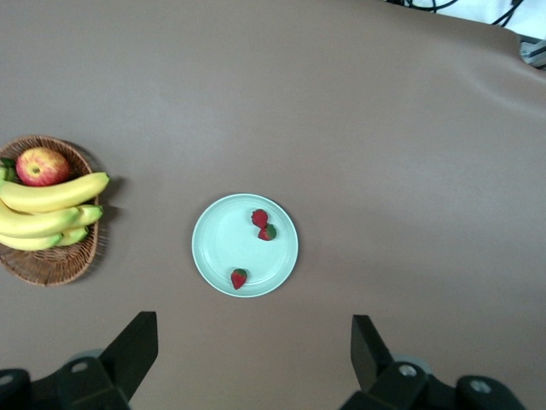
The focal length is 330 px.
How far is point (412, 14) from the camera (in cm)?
59.3
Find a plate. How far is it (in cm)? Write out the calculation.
Pixel: (222, 243)
Endpoints: (191, 245), (299, 245)
Apparent size = 299 - 191 = 108 px
Actual size ~ 20.2 cm
Depth = focal length * actual size / apparent size = 330 * 20.2 / 108 = 61.7 cm
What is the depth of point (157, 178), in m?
0.631
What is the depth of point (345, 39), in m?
0.599
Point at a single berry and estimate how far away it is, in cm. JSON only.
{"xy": [238, 279], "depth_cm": 62.6}
